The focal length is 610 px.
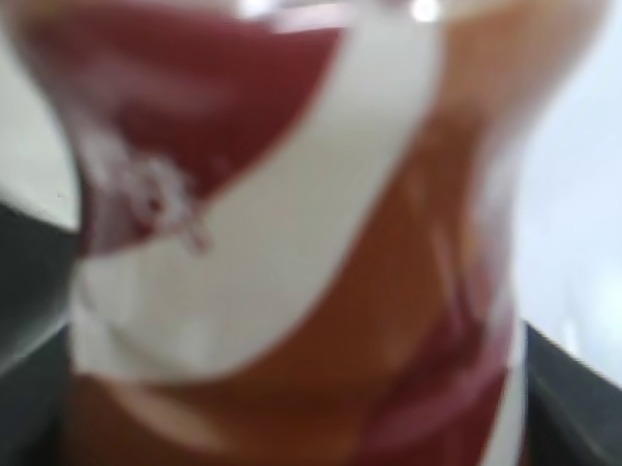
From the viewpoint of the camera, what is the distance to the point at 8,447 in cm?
6.8

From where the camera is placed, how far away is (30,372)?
8.3 cm

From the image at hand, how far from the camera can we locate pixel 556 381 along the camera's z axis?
0.264 ft

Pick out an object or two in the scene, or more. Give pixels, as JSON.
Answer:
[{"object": "bottle", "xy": [299, 230]}]

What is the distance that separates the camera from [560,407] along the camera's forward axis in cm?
7.5
